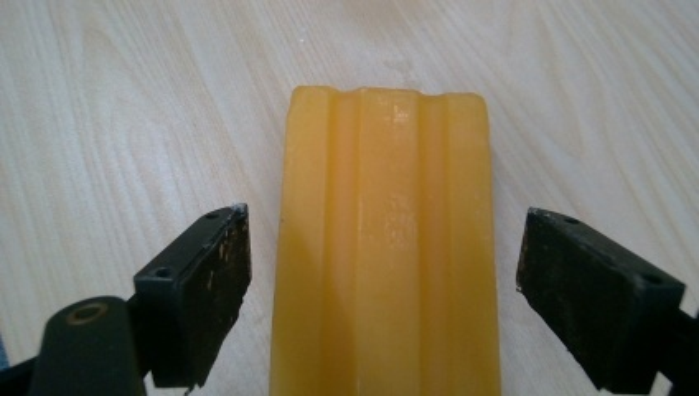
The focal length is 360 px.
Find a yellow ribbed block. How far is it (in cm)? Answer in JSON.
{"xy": [384, 325], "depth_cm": 11.3}
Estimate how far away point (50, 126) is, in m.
0.149
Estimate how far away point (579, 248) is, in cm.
7.3
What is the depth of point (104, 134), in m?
0.150
